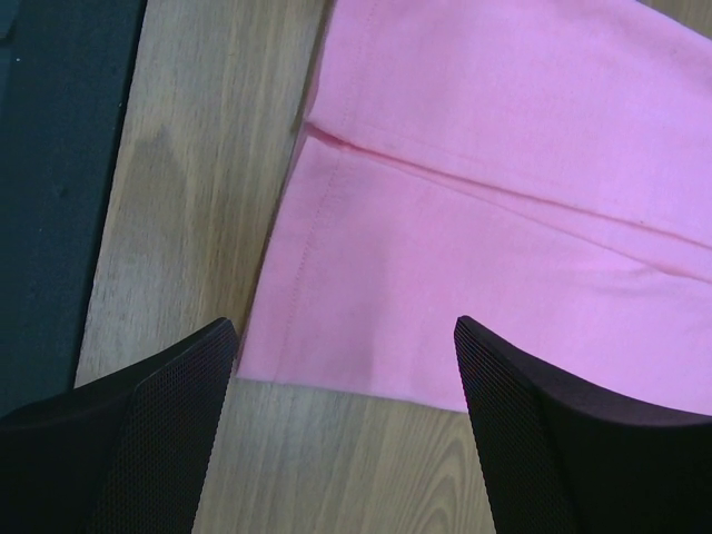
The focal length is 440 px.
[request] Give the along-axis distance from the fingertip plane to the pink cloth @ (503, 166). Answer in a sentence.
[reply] Depth-wise, along the approach, the pink cloth @ (503, 166) lies in front of the fingers by 9.7 centimetres.
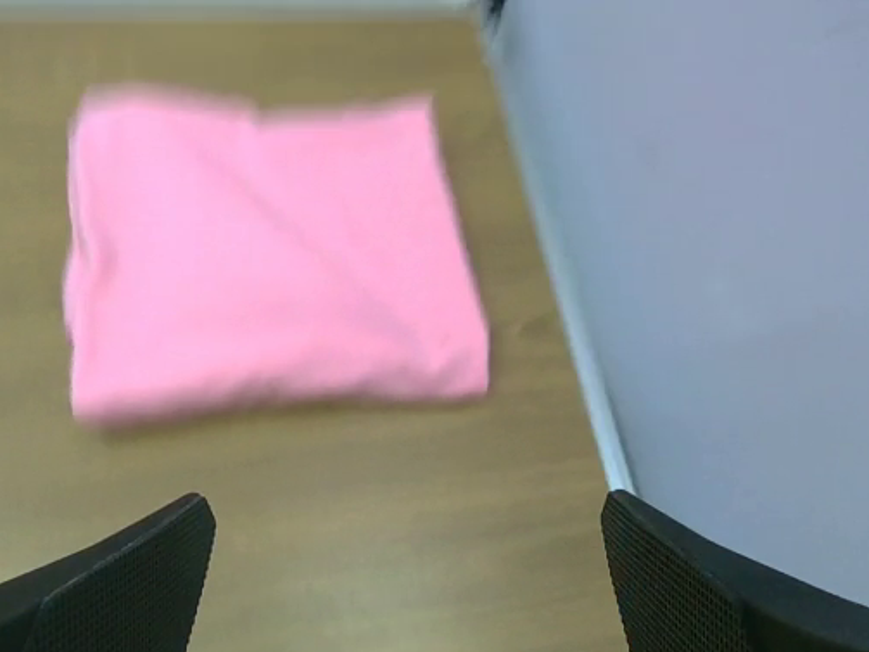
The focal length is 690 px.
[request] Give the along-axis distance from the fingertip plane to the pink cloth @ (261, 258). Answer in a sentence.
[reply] Depth-wise, along the approach, the pink cloth @ (261, 258) lies in front of the fingers by 24.9 centimetres.
